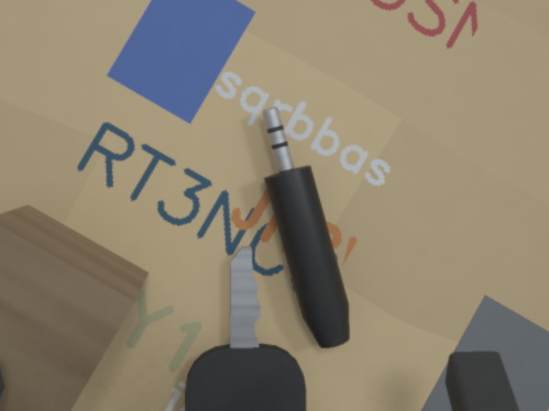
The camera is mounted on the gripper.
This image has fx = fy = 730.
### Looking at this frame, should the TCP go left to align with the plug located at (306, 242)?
nope

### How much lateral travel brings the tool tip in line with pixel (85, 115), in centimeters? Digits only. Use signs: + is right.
-3.2

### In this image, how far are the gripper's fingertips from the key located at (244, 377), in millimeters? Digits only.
36

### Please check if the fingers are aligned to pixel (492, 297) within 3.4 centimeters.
nope

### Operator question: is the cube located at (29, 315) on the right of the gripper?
nope

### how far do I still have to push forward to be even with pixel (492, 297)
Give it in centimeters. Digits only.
3.9

